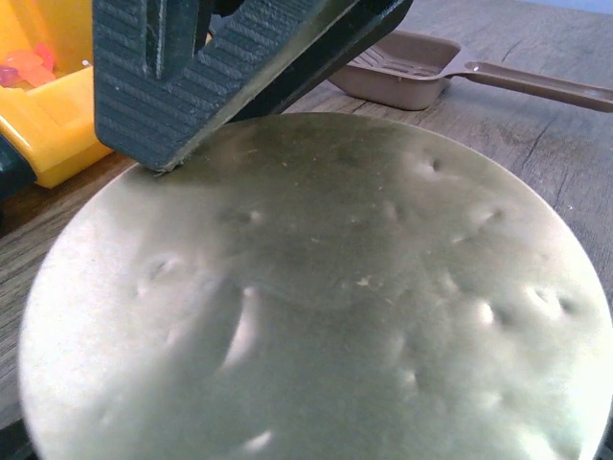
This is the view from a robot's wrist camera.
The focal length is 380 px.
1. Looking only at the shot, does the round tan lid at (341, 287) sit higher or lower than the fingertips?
higher
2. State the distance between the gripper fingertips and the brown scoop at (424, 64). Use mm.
269 millimeters
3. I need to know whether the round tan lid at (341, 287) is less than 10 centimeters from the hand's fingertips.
yes
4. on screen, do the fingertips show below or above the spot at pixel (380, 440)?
above
